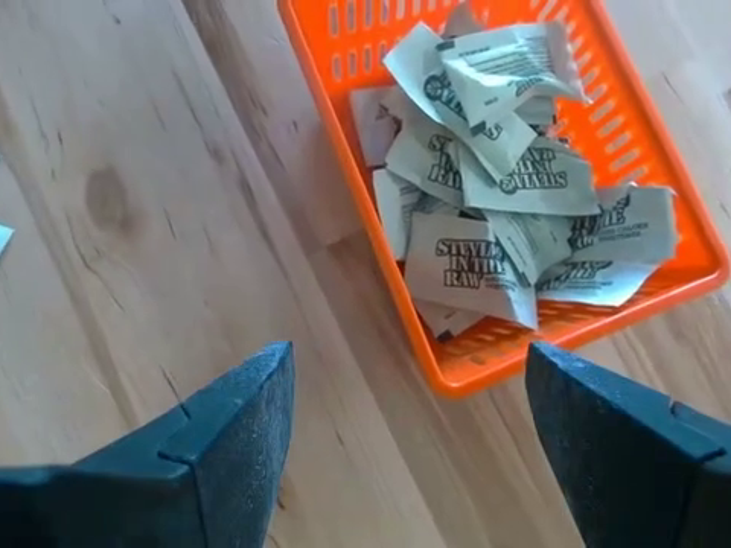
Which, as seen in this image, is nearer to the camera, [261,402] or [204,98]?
[261,402]

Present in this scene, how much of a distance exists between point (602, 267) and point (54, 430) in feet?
0.724

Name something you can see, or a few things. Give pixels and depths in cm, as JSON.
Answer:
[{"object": "bin", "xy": [667, 250], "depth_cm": 16.8}]

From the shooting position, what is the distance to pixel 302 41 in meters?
0.168

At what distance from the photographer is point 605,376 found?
8.5cm

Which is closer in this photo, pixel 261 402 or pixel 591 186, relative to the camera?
pixel 261 402

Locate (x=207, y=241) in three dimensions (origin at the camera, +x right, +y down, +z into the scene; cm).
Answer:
(-6.7, -1.4, 21.3)

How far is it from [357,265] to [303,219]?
31 millimetres

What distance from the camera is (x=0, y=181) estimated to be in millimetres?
210

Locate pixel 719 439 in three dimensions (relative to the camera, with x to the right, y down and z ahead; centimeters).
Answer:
(4.6, 2.2, 6.4)

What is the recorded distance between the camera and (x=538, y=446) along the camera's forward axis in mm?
207

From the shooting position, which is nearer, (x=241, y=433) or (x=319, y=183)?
(x=241, y=433)

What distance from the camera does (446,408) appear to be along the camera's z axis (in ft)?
0.680

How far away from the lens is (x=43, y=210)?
209mm

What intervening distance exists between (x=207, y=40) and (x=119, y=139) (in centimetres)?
6.2

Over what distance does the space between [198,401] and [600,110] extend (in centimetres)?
18.4

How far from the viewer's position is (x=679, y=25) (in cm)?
25.2

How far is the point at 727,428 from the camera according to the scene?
67 millimetres
